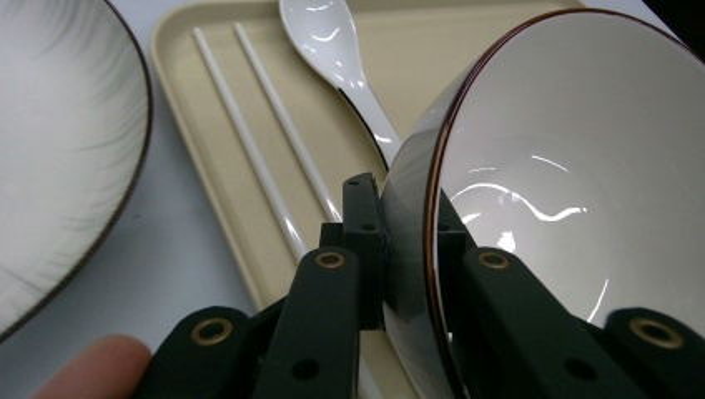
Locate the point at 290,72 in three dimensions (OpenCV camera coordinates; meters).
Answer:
(-0.031, -0.064, 0.183)

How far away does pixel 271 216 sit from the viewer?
14.9 cm

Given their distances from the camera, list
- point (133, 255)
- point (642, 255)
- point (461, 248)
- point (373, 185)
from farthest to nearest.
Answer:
point (642, 255) > point (133, 255) > point (373, 185) > point (461, 248)

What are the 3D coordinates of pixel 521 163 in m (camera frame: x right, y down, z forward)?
(0.080, -0.016, 0.169)

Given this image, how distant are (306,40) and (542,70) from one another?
0.110 m

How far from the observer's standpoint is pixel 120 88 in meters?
0.132

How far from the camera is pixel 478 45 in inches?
10.11

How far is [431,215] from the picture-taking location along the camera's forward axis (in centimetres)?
7.6

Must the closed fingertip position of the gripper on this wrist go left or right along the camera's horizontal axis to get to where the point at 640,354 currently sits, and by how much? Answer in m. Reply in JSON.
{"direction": "right", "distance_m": 0.033}

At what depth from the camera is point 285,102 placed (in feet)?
0.572

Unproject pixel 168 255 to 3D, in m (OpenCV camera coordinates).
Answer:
(-0.067, 0.021, 0.133)

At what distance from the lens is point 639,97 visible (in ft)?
0.463

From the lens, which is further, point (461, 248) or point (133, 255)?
point (133, 255)

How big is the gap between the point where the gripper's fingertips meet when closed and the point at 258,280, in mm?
57

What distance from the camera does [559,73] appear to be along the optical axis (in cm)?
13.7

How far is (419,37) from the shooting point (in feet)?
0.770

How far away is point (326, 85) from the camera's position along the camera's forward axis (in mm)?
188

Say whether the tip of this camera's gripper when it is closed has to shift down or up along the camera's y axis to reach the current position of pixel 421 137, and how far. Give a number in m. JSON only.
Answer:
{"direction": "up", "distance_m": 0.022}

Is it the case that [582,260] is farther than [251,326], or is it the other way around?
[582,260]

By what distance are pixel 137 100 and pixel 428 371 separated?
12.6 centimetres

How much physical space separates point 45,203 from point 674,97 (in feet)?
0.760

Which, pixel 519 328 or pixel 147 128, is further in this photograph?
pixel 147 128

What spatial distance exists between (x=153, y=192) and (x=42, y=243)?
3.8 cm

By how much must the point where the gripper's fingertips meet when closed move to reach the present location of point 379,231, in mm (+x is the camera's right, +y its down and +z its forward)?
(-4, 1, -32)

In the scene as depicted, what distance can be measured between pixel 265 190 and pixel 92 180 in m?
0.061

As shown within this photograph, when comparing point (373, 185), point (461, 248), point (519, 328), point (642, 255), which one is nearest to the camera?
point (519, 328)

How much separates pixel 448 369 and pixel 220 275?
0.097 m
